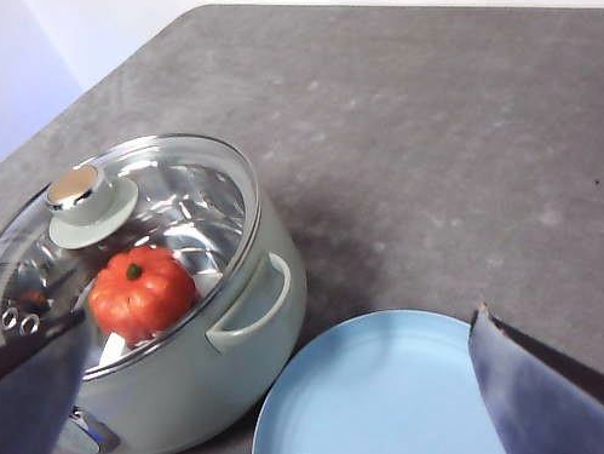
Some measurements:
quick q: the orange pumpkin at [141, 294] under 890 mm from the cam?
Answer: Yes
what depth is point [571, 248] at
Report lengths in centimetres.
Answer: Roughly 44.9 cm.
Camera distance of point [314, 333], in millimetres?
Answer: It's roughly 469 mm from the lens.
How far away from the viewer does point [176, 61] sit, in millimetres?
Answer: Depth: 916 mm.
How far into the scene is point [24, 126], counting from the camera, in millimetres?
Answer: The depth is 1471 mm.
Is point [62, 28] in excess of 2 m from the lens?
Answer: No
